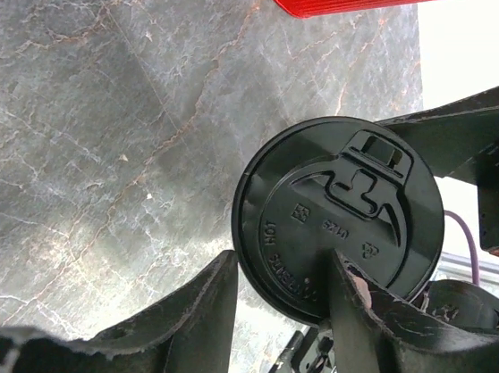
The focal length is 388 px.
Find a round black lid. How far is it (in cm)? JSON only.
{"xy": [340, 219], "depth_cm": 15.6}
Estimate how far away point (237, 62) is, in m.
0.226
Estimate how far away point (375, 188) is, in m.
0.157
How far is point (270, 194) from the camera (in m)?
0.152
